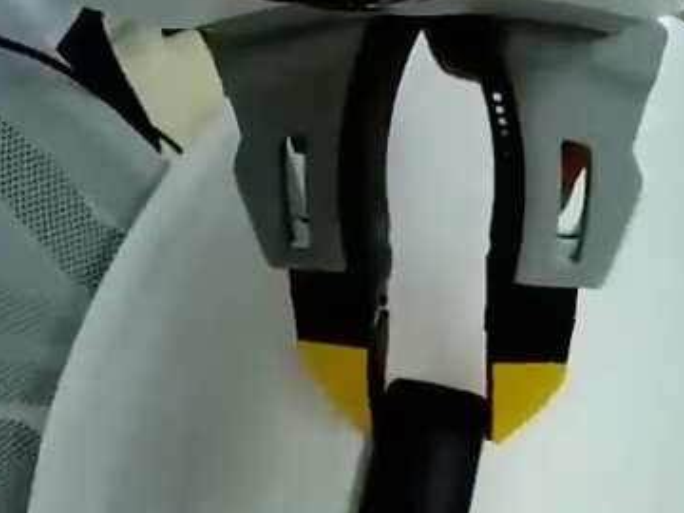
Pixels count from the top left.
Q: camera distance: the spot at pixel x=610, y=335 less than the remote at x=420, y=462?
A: Nope
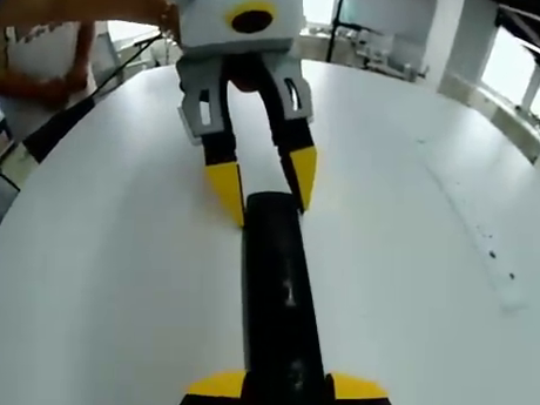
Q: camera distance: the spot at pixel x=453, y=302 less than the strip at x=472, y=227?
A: Yep
